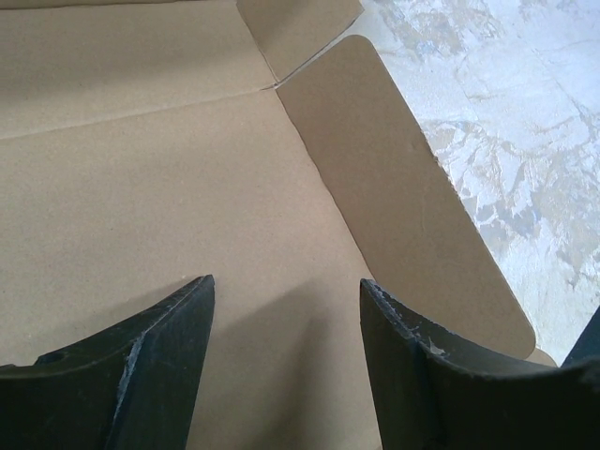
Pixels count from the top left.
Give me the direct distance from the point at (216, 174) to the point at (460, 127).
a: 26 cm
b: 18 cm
b: 18 cm
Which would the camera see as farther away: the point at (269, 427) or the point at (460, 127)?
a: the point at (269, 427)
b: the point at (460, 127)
b: the point at (460, 127)
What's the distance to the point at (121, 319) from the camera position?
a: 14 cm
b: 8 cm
a: 14 cm
